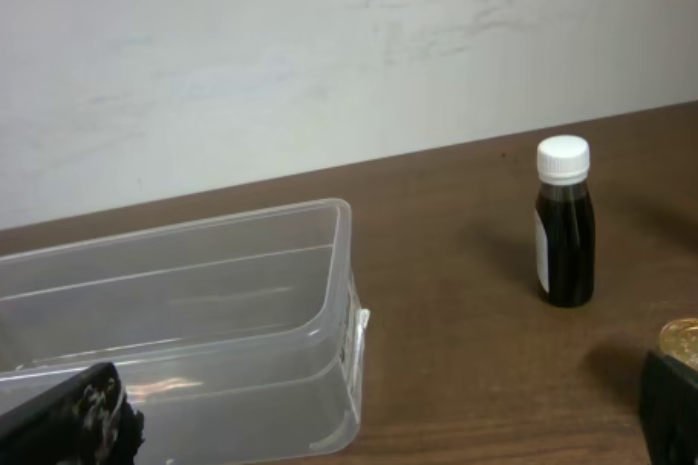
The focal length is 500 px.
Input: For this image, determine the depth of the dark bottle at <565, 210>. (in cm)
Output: 30.6 cm.
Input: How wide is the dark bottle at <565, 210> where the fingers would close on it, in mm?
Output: 35 mm.
